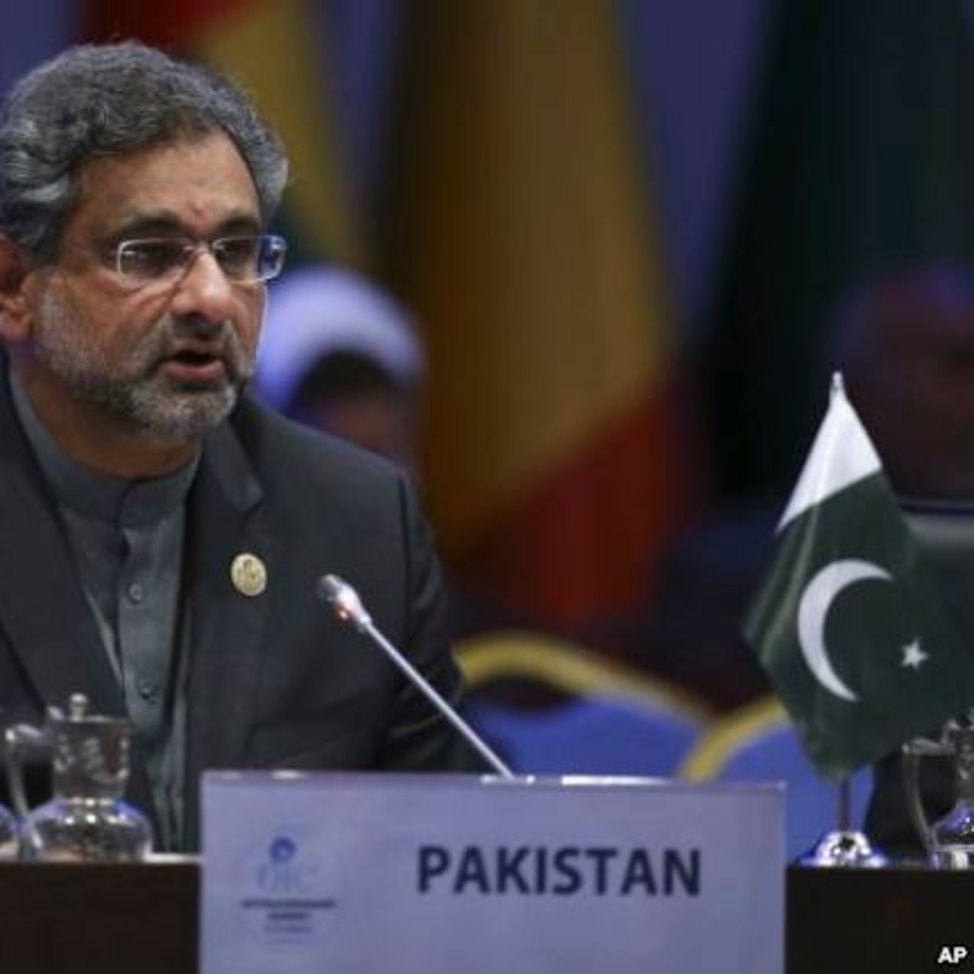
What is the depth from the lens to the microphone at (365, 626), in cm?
626.6
